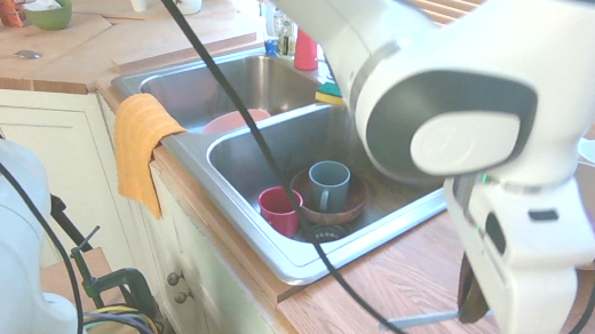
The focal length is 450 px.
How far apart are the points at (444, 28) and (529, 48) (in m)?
0.053
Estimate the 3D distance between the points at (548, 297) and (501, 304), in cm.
4.5
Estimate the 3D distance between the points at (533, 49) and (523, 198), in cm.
11.5
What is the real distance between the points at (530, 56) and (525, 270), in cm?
15.3
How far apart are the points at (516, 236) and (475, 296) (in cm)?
14.9
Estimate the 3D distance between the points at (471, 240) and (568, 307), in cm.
10.7
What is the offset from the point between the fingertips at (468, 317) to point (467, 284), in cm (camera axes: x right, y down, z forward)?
-1.3, -4.4, -3.2
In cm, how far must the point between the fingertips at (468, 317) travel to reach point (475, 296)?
6.0
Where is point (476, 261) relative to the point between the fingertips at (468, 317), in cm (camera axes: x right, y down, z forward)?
-2.2, -7.6, -8.0
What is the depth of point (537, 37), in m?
0.273
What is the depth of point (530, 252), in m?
0.316
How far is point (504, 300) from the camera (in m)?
0.364
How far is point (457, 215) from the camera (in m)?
0.466
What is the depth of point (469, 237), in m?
0.434
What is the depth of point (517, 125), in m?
0.283
